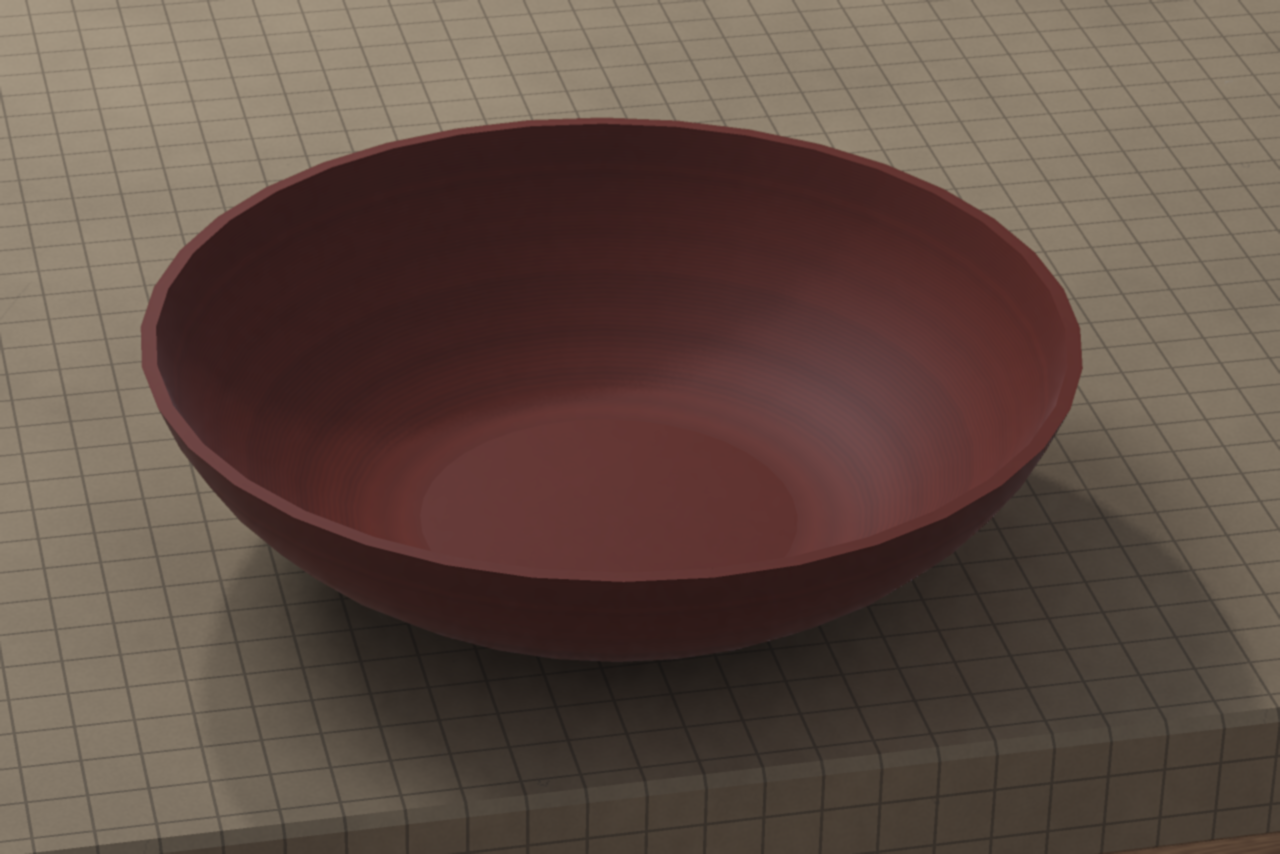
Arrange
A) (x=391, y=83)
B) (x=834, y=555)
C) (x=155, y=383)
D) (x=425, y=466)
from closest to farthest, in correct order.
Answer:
(x=834, y=555), (x=155, y=383), (x=425, y=466), (x=391, y=83)

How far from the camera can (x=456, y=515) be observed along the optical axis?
852 millimetres

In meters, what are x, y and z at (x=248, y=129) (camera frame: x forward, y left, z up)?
(1.008, 0.094, 0.071)

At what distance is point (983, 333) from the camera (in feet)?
2.837

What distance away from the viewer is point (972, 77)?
104.0 cm

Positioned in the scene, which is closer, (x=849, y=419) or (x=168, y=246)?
(x=849, y=419)

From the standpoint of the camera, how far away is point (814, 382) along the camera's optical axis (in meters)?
0.887

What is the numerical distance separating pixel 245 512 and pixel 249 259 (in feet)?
0.328

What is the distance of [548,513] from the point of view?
2.800 ft

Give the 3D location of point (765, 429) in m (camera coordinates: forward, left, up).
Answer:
(0.882, -0.026, -0.001)

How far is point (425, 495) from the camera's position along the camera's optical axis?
85.9 cm

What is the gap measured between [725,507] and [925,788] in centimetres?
8.9

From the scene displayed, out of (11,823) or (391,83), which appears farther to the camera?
(391,83)

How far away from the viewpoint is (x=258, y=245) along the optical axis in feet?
2.865

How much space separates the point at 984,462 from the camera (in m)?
0.836

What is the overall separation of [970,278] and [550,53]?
0.206 m

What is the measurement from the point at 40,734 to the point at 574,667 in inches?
4.05

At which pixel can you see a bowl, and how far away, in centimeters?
[610,380], 89.7 centimeters
